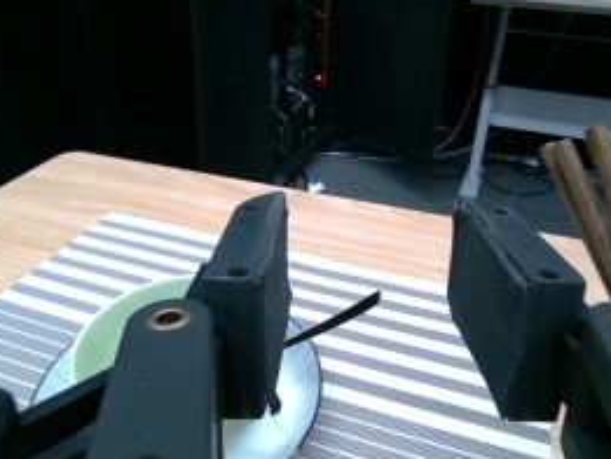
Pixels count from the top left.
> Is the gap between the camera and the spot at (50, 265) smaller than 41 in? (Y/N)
Y.
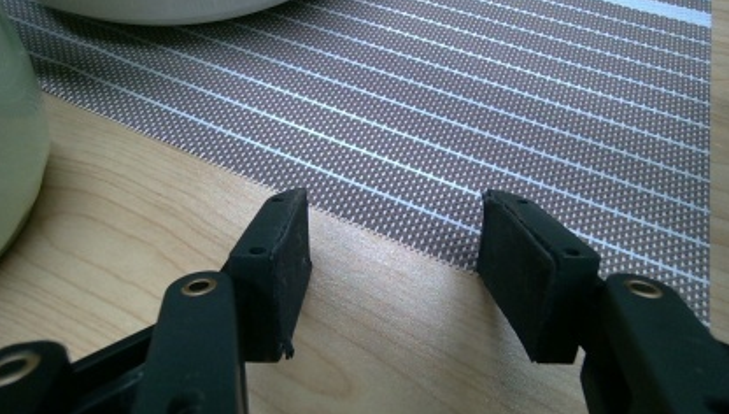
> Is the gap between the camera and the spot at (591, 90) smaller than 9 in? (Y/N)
Y.
